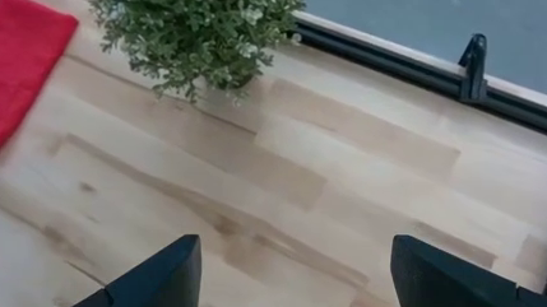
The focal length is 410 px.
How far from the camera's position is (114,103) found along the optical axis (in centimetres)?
53.1

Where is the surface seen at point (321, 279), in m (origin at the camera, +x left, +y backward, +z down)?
(-0.049, -0.415, 0.129)

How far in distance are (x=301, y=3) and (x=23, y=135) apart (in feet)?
1.301

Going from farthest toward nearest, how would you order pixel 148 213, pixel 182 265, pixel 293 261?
1. pixel 148 213
2. pixel 293 261
3. pixel 182 265

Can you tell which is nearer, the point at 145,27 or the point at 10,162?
the point at 145,27

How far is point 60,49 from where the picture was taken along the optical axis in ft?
1.872

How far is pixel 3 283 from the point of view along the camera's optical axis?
1.516 feet

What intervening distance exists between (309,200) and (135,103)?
0.830ft

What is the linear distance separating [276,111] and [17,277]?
1.170 feet

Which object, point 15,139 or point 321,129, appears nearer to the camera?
point 321,129

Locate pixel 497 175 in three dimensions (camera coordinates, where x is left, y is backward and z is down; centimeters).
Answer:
(-23.2, -43.0, 2.3)

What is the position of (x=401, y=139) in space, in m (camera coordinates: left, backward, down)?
(-0.140, -0.459, -0.015)

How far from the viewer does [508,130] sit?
0.445 metres

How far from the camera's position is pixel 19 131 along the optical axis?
537mm

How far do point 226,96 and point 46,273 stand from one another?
29.3cm

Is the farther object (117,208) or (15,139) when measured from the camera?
(15,139)

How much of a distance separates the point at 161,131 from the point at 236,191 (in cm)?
12.5

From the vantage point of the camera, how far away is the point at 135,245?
456mm

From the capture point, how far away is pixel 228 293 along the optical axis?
0.422 m

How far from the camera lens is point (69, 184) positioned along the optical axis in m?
0.498

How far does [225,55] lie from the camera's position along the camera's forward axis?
1.209ft

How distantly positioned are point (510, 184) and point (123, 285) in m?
0.444

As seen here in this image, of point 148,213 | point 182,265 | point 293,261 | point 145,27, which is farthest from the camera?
point 148,213
